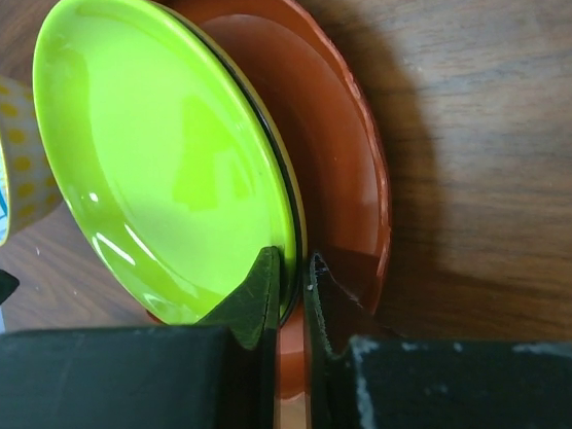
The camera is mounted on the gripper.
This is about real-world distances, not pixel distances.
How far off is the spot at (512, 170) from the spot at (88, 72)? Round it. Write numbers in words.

Seven inches.

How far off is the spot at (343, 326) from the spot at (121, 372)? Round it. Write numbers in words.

Two inches.

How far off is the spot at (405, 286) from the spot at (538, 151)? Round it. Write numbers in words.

Two inches.

